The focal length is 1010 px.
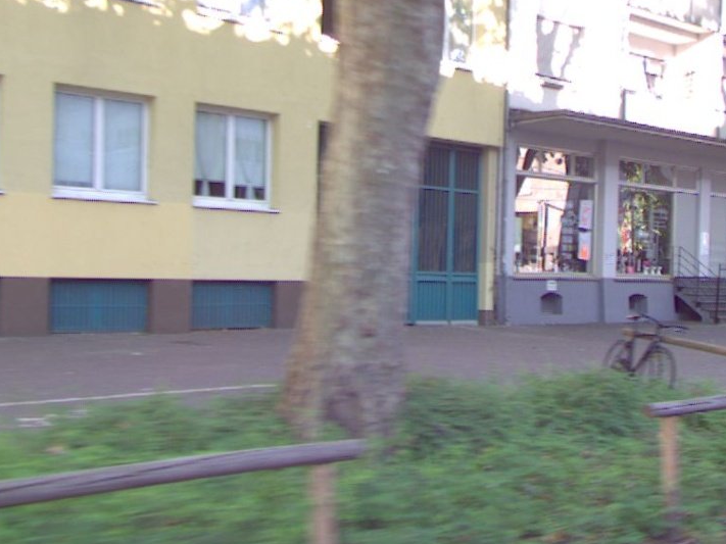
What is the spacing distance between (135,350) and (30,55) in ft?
16.8

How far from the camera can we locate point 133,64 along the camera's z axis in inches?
679

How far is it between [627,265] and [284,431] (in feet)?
69.3

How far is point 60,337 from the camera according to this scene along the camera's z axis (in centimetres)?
1616

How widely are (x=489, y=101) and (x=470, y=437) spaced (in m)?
16.4

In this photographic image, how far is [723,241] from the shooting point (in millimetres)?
28589

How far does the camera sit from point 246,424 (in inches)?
269

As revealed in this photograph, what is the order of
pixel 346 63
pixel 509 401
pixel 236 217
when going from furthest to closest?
pixel 236 217 > pixel 509 401 > pixel 346 63

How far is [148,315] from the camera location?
17682 millimetres

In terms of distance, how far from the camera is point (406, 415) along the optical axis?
700 cm

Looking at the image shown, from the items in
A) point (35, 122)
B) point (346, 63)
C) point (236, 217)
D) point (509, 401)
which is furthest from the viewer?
point (236, 217)

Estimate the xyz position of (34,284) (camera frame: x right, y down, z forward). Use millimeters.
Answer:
(-5228, 189, 16200)

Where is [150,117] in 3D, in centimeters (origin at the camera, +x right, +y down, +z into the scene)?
(-368, -258, 1770)

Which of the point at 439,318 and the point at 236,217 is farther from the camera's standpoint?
the point at 439,318

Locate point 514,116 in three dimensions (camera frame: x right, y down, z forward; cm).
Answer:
(343, -336, 2290)

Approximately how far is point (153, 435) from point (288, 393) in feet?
3.70

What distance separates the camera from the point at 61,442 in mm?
6014

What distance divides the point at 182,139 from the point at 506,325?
27.7 ft

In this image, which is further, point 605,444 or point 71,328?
point 71,328

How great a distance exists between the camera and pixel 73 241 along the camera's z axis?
54.6 feet

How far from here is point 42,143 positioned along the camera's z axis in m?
16.3

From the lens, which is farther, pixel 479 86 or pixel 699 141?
pixel 699 141

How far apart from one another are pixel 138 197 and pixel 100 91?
182 cm
